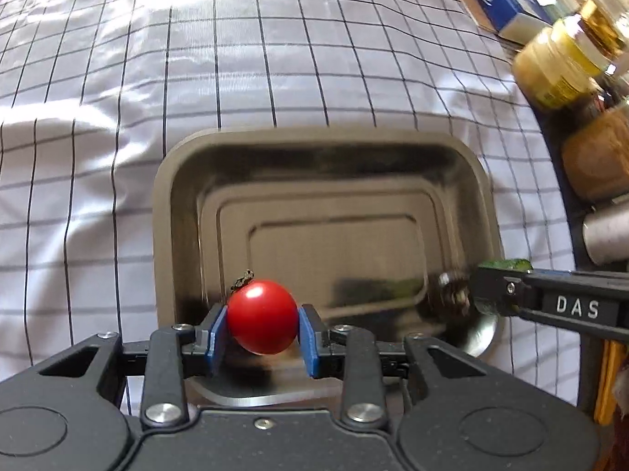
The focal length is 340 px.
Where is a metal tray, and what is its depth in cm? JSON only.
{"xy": [352, 218], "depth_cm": 25.5}
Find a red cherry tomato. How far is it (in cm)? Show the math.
Location: (261, 311)
Edges: (262, 280), (262, 354)
Apparent span = 354 - 280 = 74 px
Real span: about 3.3 cm
Distance from the camera = focal length * real span / apparent span = 340 * 3.3 / 74 = 15.2 cm
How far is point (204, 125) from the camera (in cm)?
24.2
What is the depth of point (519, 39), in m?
0.319
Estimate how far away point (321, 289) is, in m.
0.241
